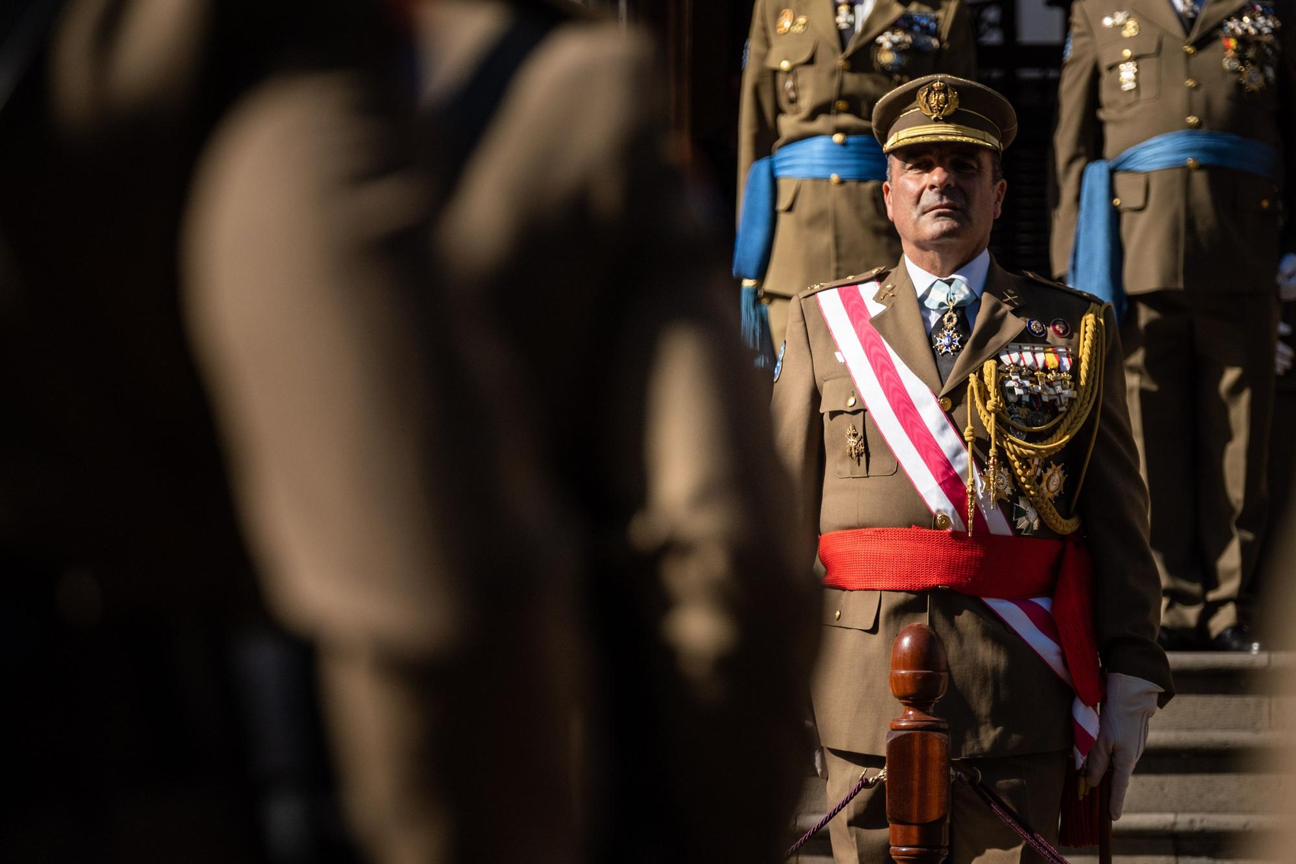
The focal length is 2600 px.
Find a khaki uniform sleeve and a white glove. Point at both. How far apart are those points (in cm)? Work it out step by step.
Khaki uniform sleeve: at (1120, 536), depth: about 363.7 cm
White glove: at (1121, 733), depth: about 356.7 cm
Gap in the image plane: about 26.8 cm
Depth gap = 363.7 - 356.7 = 7.0 cm
Straight-line distance = sqrt(gap in the image plane^2 + depth gap^2) = sqrt(26.8^2 + 7.0^2) = 27.7 cm
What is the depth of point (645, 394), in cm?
190.2
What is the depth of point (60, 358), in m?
1.893
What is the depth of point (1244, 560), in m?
4.925
